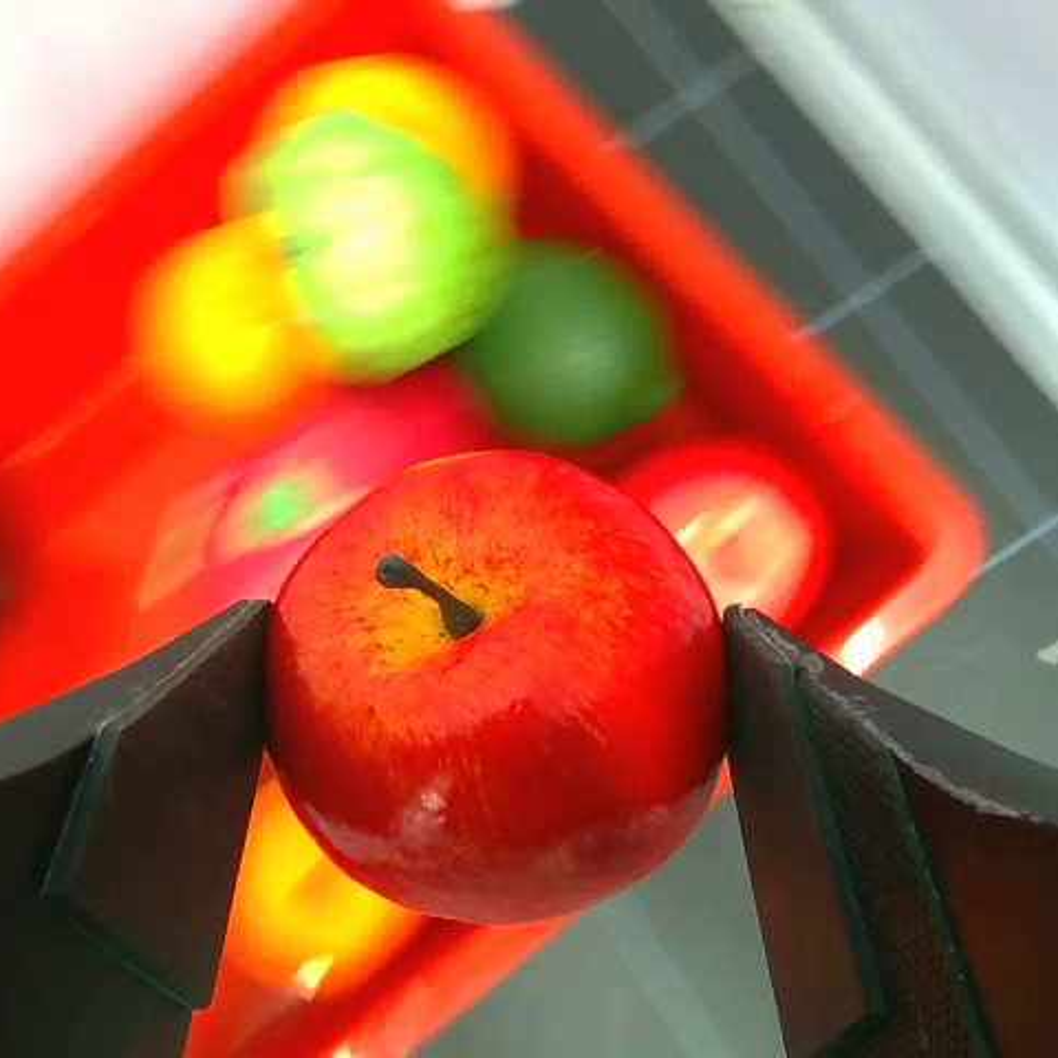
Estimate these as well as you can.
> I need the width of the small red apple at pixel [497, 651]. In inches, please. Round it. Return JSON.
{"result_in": 3}
